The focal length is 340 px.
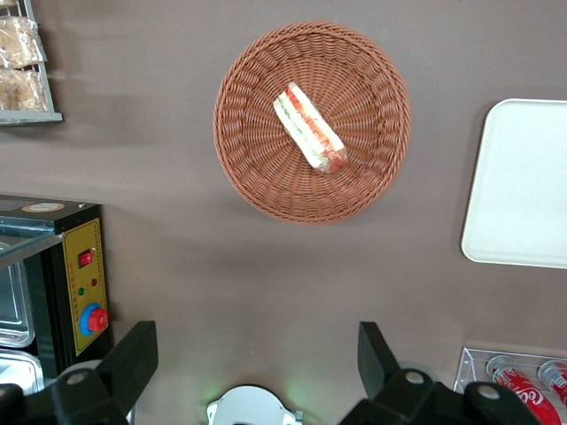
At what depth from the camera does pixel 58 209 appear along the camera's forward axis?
577 mm

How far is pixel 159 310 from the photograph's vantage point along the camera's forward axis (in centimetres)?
68.2

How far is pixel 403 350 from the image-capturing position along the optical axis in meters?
0.652

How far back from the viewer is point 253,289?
64.9 centimetres

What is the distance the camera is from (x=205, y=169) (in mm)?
596

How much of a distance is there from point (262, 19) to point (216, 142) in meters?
0.201

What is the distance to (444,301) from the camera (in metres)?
0.617

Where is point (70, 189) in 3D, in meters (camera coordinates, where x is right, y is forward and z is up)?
(-0.399, 0.632, 0.050)

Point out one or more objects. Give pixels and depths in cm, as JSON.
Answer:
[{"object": "tray", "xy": [523, 187], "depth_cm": 55.0}, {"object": "basket", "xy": [247, 168], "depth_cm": 56.8}, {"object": "sandwich", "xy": [307, 128], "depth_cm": 47.4}, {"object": "yellow panel", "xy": [83, 282], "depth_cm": 59.5}]

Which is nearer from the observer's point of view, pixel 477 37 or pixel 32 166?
pixel 477 37

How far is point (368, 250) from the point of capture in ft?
1.988

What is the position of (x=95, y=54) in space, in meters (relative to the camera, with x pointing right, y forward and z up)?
(-0.315, 0.563, 0.269)

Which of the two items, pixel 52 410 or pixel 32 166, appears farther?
pixel 32 166

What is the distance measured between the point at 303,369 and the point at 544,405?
0.406 metres

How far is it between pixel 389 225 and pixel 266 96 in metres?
0.297

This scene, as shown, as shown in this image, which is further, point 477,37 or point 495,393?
point 477,37

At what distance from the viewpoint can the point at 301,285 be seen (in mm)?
637

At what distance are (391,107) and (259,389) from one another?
579 millimetres
